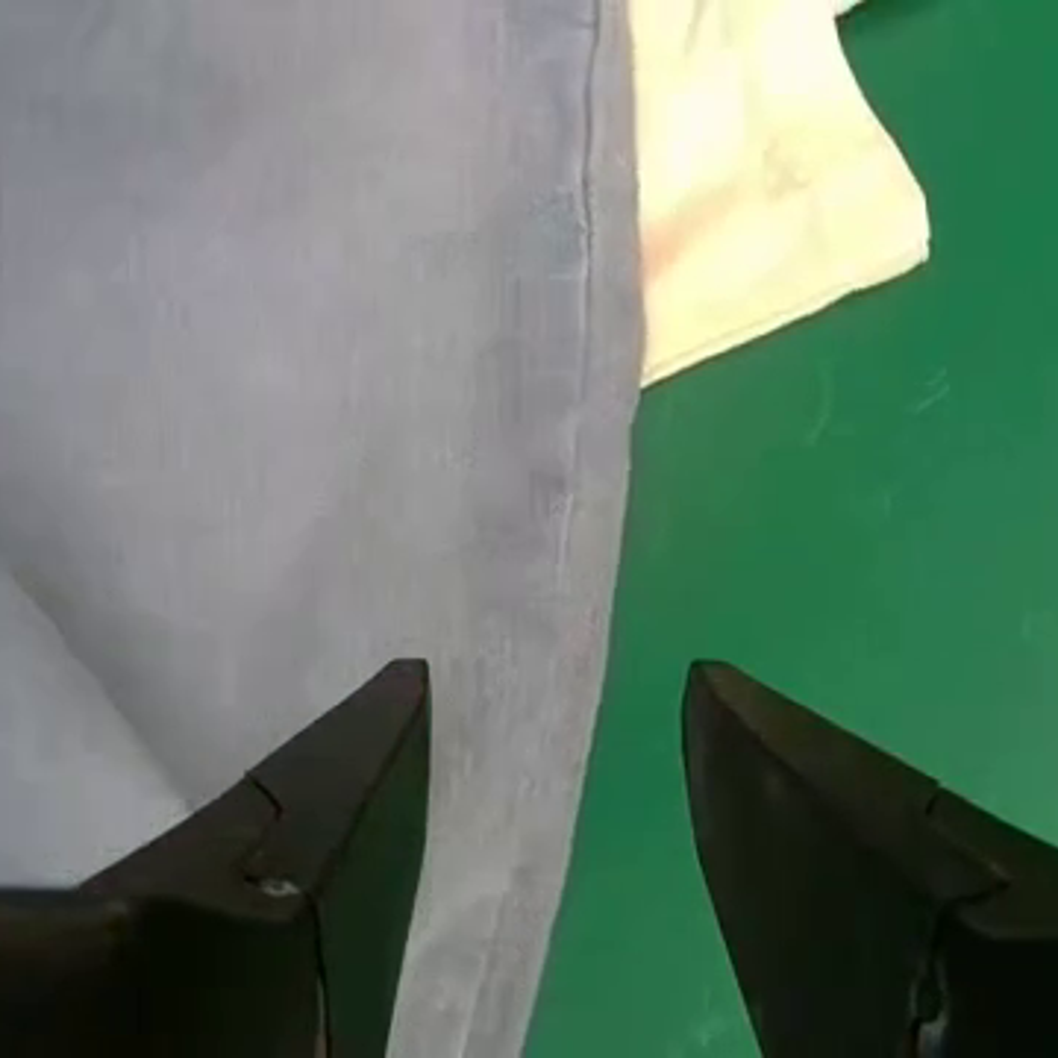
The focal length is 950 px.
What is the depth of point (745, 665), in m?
0.231
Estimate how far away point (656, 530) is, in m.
0.235
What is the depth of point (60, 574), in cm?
23.2
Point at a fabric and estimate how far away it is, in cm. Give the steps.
Pixel: (780, 195)
Opposite edges: (641, 191), (911, 182)
Apparent span = √((911 − 641)² + (191 − 182)²) = 270 px
Real span ≈ 7.0 cm
Distance = focal length × real span / apparent span = 950 × 7.0 / 270 = 24.6 cm
